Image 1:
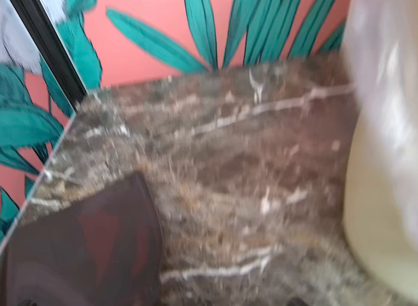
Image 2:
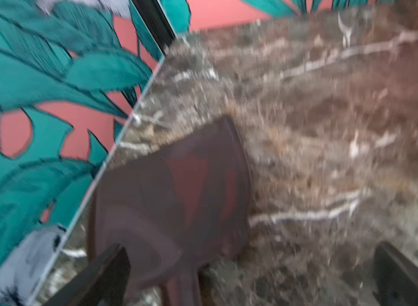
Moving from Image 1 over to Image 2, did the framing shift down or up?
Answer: Down
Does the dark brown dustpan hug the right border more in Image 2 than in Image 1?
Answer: Yes
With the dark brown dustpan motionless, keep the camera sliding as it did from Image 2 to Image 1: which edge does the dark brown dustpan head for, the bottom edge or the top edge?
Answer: The bottom edge
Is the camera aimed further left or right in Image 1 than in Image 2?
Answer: Right
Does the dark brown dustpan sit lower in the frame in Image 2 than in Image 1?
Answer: No
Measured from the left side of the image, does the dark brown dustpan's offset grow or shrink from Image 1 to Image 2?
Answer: Grow
